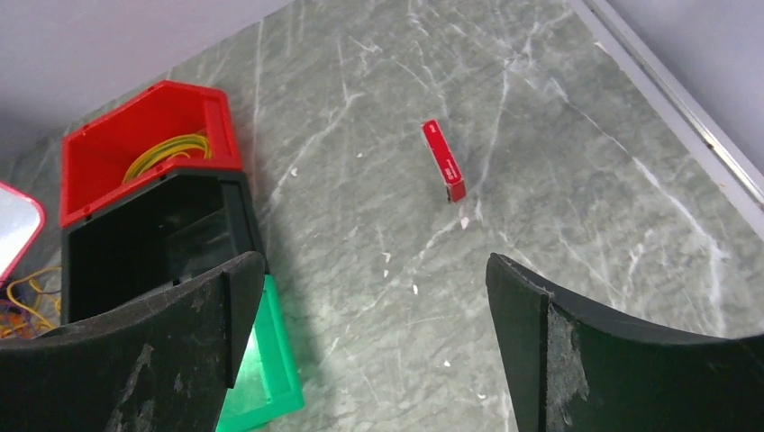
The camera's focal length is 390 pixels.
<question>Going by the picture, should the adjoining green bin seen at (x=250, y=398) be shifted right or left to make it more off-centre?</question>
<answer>left</answer>
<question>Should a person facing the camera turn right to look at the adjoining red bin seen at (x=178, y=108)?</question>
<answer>yes</answer>
